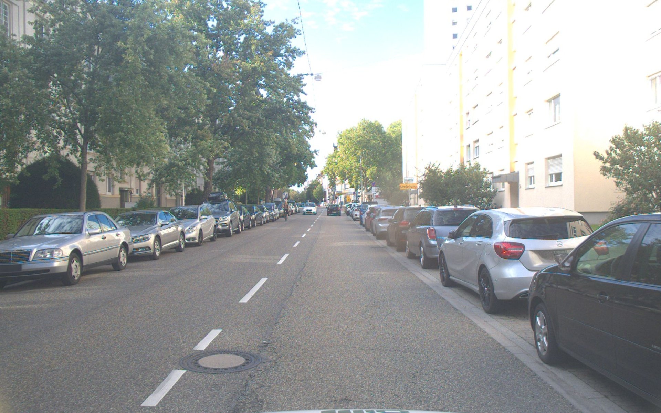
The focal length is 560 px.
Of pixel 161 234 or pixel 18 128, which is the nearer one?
pixel 161 234

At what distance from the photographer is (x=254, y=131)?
4537cm

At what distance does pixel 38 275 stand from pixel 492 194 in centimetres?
3074

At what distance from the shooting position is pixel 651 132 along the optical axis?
18.0 meters

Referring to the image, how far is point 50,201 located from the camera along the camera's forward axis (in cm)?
2643

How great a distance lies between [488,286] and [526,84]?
1003 inches

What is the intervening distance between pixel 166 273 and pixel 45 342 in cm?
631

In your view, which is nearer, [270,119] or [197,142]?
[197,142]

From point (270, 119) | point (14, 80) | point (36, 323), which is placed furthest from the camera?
point (270, 119)

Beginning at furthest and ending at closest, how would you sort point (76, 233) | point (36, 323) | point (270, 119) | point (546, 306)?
point (270, 119) → point (76, 233) → point (36, 323) → point (546, 306)

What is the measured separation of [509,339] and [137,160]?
19250 millimetres

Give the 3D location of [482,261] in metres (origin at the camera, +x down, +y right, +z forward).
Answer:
(0.83, 2.17, 8.23)

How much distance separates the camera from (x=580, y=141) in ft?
78.9

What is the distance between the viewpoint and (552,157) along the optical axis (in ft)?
90.0

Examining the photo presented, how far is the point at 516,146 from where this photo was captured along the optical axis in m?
34.8

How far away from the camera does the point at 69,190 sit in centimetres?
2687

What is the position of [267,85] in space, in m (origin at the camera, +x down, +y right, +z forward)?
(-9.34, -5.67, 46.14)

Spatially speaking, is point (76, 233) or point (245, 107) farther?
point (245, 107)

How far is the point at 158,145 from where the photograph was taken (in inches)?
929

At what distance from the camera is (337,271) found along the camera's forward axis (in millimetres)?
13134

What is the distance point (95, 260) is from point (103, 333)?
6159 millimetres

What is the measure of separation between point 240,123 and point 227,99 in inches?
76.6

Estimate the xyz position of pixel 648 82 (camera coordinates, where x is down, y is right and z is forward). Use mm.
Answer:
(-4731, 12833, 22859)
